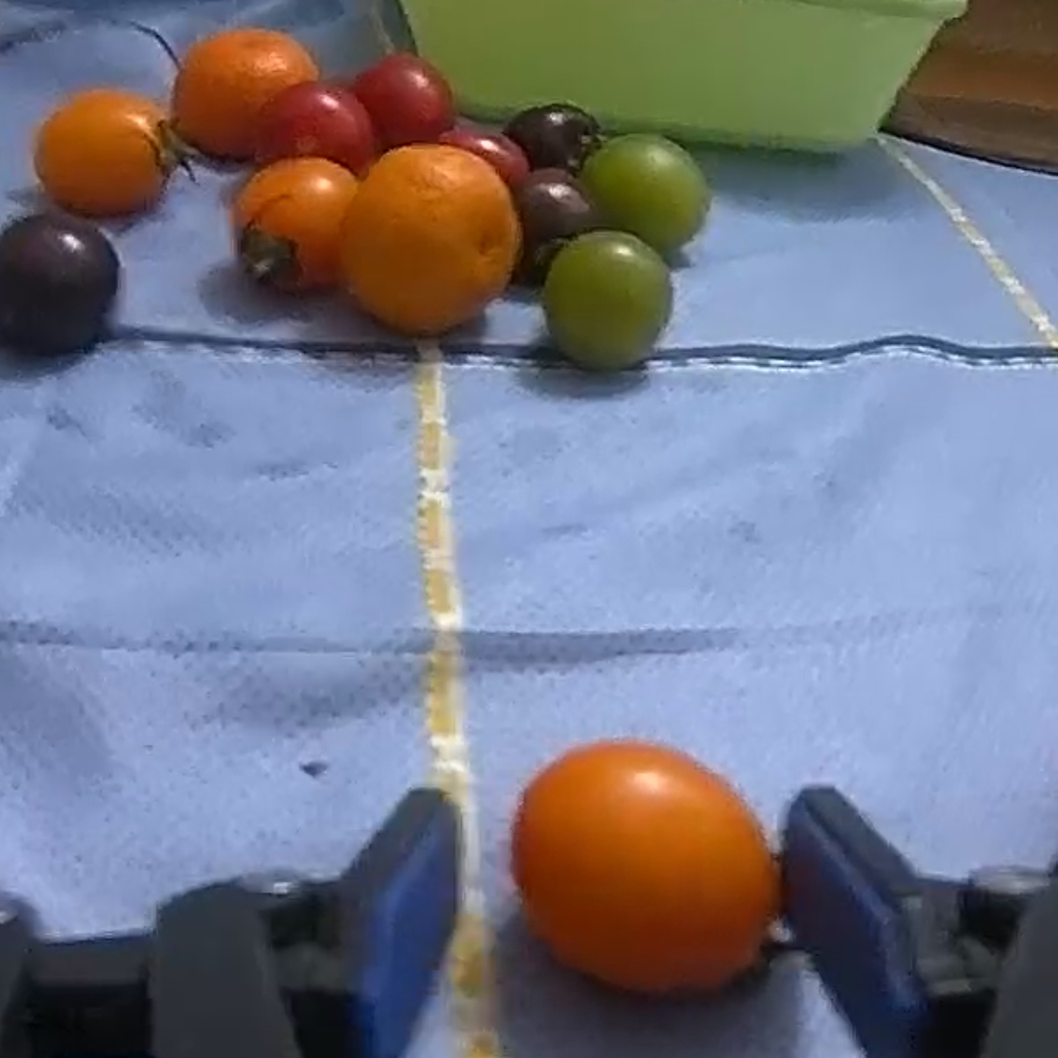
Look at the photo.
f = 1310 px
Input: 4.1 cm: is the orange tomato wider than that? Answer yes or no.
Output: No.
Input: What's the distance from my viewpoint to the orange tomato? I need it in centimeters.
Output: Approximately 13.8 cm.
